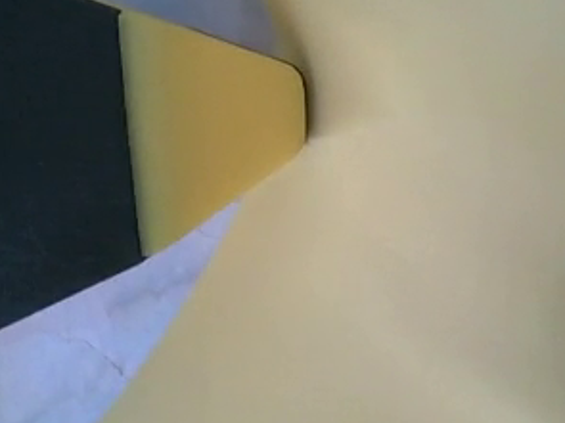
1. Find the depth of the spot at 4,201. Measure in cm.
approx. 10.4 cm
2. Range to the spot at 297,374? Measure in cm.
approx. 15.1 cm
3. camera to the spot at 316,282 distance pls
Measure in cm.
approx. 14.2 cm
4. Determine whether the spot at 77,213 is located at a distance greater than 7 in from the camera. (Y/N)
N
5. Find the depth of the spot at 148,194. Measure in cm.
approx. 11.0 cm
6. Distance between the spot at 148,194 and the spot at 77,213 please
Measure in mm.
approx. 10 mm
